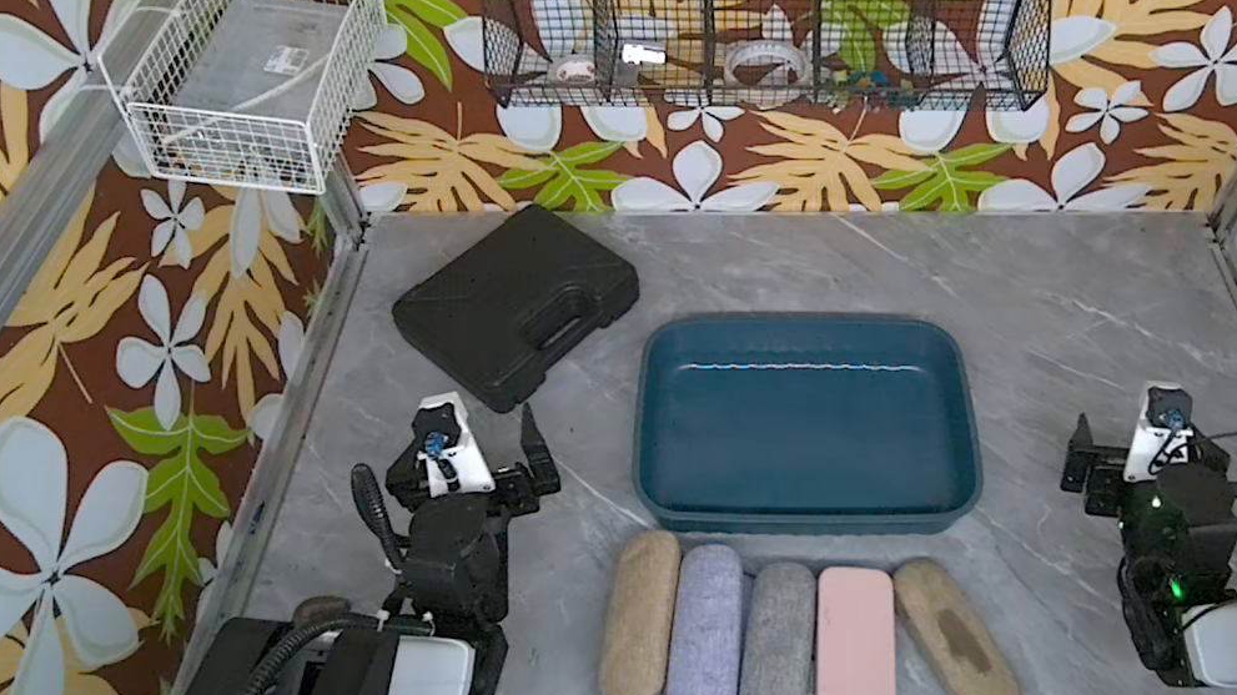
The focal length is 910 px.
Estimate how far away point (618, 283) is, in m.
1.087
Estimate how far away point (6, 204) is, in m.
0.668
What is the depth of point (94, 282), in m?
0.769
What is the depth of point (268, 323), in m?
1.064
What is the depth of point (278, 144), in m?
0.781
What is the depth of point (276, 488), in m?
1.008
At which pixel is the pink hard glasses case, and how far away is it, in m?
(856, 604), 0.835 m
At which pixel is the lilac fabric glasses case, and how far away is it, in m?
(703, 663), 0.798 m
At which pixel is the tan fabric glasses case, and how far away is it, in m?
(643, 594), 0.838 m
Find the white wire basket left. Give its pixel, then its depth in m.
(241, 63), 0.866 m
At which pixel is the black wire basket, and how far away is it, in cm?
(606, 4), 97.8 cm
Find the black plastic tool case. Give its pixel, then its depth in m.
(492, 317), 1.058 m
